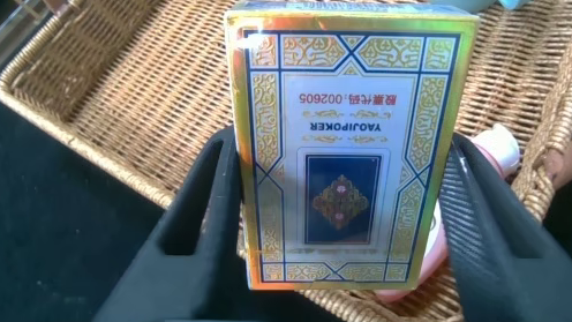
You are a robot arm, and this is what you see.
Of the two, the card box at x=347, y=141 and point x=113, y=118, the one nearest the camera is the card box at x=347, y=141.
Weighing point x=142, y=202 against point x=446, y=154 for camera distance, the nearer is point x=446, y=154.
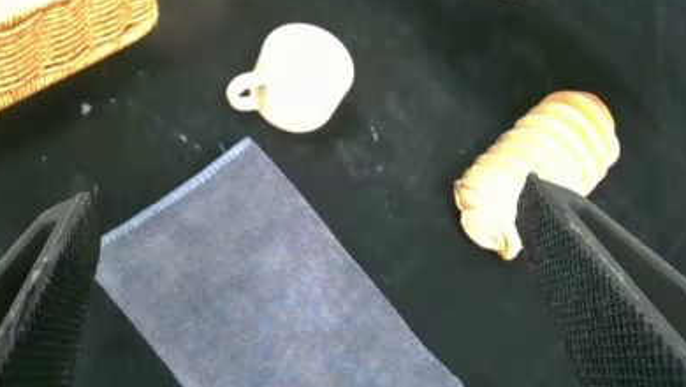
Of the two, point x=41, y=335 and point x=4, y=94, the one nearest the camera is point x=41, y=335.
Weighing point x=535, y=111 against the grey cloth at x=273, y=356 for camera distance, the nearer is the grey cloth at x=273, y=356.
